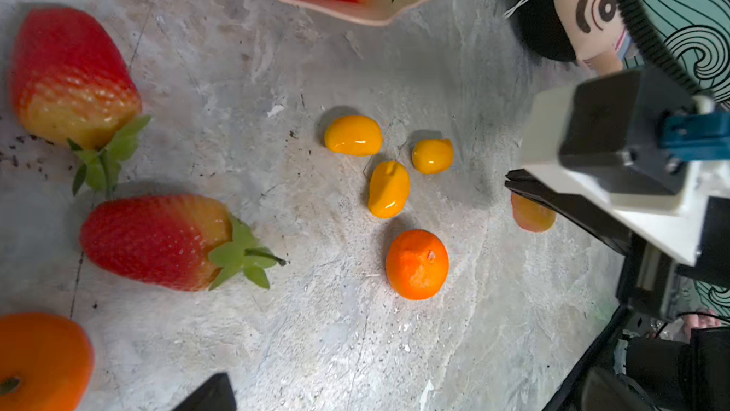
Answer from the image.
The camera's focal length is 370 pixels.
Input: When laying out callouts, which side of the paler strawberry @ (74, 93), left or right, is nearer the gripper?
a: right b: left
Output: a
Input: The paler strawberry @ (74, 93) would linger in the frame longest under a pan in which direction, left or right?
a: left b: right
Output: a
